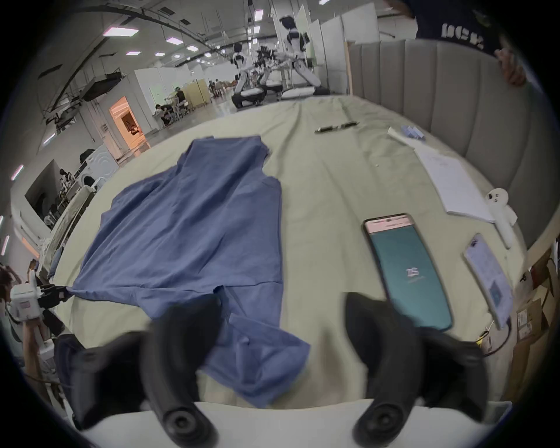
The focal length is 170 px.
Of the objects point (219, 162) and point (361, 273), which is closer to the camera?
point (361, 273)

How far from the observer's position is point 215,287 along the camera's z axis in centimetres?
17.3

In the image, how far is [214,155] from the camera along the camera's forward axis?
0.331 m

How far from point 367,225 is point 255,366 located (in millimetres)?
201

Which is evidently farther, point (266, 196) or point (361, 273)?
point (266, 196)

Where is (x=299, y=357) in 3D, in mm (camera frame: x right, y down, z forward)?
(18, 121, 120)

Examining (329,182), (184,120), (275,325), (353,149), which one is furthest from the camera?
(184,120)

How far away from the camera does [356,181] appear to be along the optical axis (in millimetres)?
252

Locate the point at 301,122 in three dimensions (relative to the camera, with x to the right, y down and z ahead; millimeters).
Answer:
(70, -340, 483)

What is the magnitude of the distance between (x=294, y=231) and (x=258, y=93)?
3.895 meters

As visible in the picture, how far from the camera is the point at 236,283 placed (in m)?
0.179

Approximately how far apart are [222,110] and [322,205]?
4.909 metres

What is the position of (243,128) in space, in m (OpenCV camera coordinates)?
(-0.137, -0.357, 0.546)

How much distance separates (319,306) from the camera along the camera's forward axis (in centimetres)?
15.1

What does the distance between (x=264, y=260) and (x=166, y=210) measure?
24.8cm

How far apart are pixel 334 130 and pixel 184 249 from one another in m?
0.455

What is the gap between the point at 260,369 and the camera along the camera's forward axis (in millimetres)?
116

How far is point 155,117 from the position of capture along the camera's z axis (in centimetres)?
453.5

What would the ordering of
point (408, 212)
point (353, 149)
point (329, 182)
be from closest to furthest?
point (408, 212) → point (329, 182) → point (353, 149)

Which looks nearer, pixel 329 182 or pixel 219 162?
pixel 329 182

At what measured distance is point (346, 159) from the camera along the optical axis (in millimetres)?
296

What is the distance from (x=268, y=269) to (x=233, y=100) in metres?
4.023

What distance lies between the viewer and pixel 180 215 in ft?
0.876
